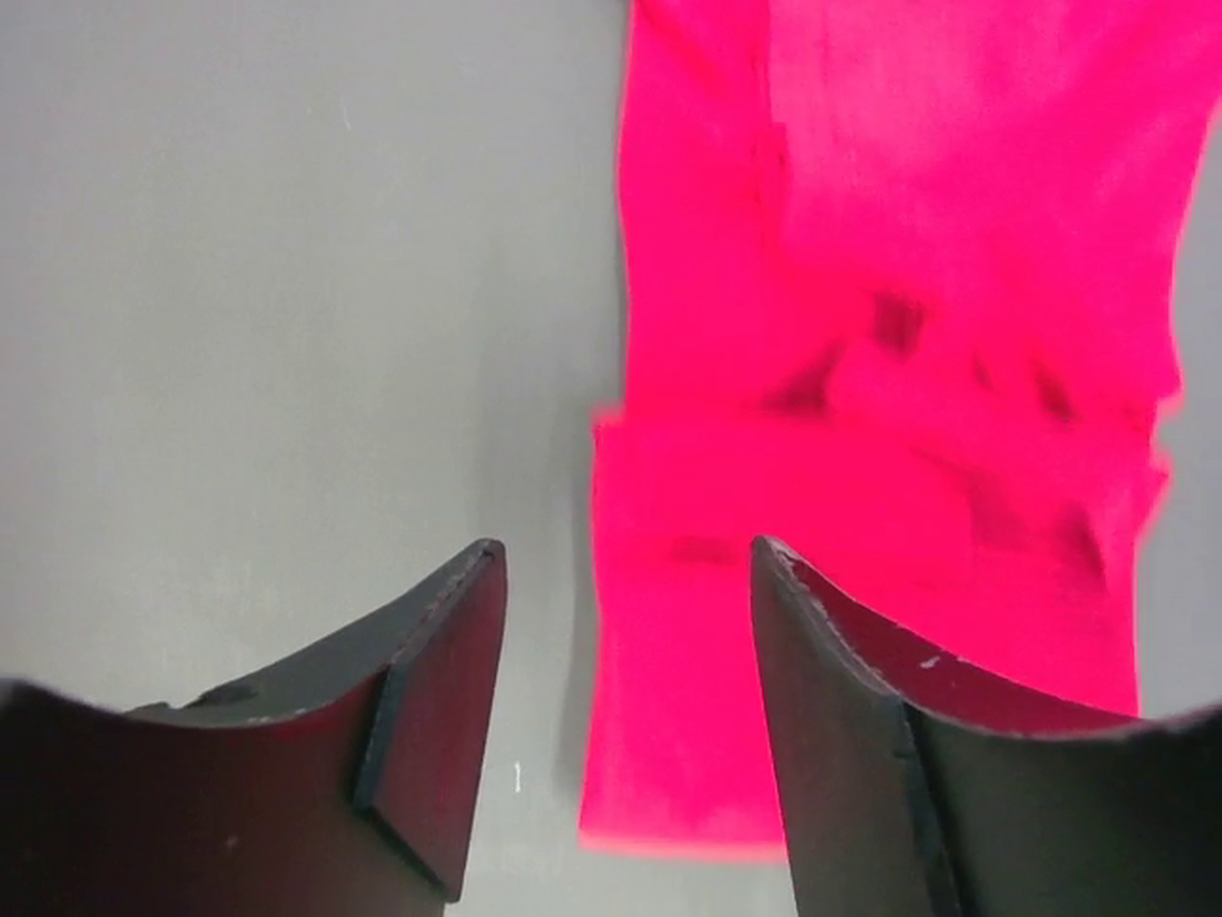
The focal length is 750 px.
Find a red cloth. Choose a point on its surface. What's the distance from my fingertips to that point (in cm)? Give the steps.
Where the fingertips would meet: at (625, 556), depth ≈ 14.9 cm
Red cloth: at (902, 211), depth ≈ 25.2 cm
Forward = object depth - fingertip depth = 25.2 - 14.9 = 10.3 cm
Right of the fingertips ≈ 9.5 cm
Down from the fingertips ≈ -10.4 cm
Total distance = sqrt(forward^2 + right^2 + down^2) = sqrt(10.3^2 + 9.5^2 + (-10.4)^2) = 17.4 cm
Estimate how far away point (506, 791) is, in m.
0.261
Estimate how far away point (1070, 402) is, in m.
0.266
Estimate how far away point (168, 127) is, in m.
0.252
